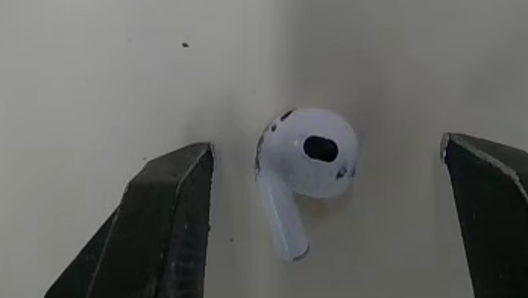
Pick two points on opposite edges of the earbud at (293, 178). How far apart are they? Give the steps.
Real size: about 2.2 cm
Edge pixels: (268, 218), (334, 114)
Size in the image = sqrt((334 - 268)^2 + (218 - 114)^2) = 123 px
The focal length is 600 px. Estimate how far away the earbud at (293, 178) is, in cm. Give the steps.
Depth = focal length * real size / size in the image = 600 * 2.2 / 123 = 10.7 cm
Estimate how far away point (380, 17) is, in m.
0.101
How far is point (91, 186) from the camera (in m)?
0.108
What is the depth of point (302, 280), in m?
0.111
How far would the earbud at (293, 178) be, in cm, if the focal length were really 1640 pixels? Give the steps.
Depth = focal length * real size / size in the image = 1640 * 2.2 / 123 = 29.3 cm
